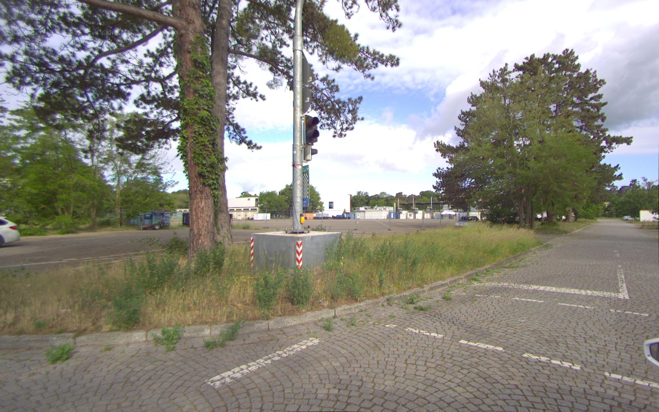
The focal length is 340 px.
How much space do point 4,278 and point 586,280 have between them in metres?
12.1

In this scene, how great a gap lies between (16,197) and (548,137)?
39151 mm

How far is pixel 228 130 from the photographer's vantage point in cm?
1560

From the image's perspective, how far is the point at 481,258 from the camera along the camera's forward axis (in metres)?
10.6

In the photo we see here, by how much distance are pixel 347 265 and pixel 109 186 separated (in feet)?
84.0

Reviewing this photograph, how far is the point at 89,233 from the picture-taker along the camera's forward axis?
20618 mm

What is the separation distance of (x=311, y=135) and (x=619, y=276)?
8047 mm

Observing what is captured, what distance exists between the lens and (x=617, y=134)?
3597 centimetres

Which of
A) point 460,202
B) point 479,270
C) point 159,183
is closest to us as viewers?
point 479,270

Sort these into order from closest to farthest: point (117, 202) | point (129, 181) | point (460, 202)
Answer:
point (129, 181), point (117, 202), point (460, 202)

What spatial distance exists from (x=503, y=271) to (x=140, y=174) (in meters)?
27.6

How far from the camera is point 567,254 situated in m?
12.6

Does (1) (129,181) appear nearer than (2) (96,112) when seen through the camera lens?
No

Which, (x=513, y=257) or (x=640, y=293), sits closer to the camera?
(x=640, y=293)

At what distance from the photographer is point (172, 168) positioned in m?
30.8

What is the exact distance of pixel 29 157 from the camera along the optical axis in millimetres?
22212

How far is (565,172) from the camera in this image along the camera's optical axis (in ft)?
91.7

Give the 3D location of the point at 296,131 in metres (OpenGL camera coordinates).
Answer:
(-0.76, 1.58, -7.23)

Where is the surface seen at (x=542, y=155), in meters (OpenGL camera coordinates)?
(18.11, 4.40, -29.07)

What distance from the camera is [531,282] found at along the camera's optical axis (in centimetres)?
756

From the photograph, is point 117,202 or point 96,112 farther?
point 117,202

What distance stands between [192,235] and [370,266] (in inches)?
184

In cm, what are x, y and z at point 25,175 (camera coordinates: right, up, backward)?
(-1882, 193, -2076)
